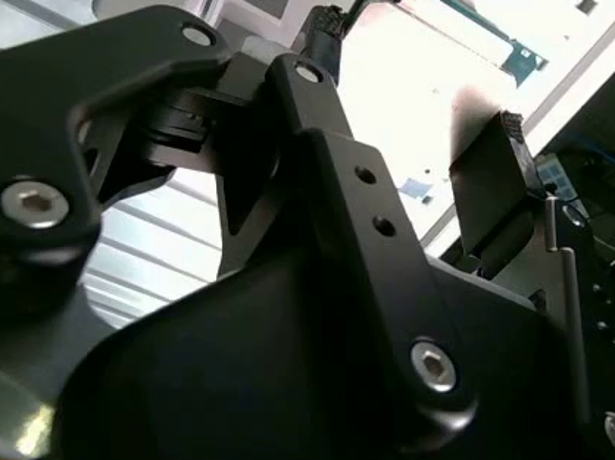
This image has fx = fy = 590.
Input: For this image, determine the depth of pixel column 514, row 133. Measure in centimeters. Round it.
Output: Looks like 14 cm.
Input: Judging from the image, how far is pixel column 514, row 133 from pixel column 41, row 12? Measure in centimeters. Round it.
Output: The distance is about 30 cm.
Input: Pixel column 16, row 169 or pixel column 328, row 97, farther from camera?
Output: The more distant is pixel column 328, row 97.
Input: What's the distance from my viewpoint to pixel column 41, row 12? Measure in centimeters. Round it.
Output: Pixel column 41, row 12 sits about 34 cm away.
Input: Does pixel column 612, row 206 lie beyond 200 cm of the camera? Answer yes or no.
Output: no
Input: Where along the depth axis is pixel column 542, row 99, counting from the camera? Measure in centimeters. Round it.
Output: Its depth is about 34 cm.
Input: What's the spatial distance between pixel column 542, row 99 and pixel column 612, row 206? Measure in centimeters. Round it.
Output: Approximately 113 cm.
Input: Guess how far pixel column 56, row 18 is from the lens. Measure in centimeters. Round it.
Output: I'd estimate 34 cm.
